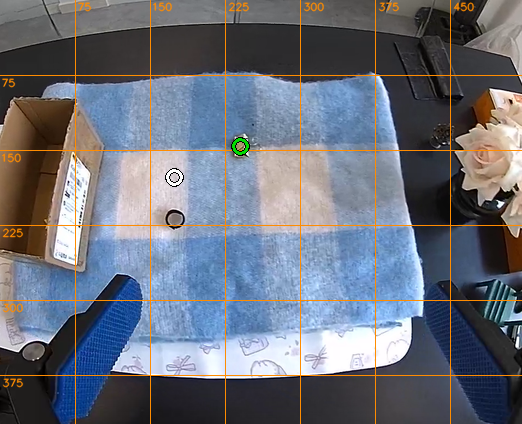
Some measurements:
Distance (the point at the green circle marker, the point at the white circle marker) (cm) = 10
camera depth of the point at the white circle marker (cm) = 46
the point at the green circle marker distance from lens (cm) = 48
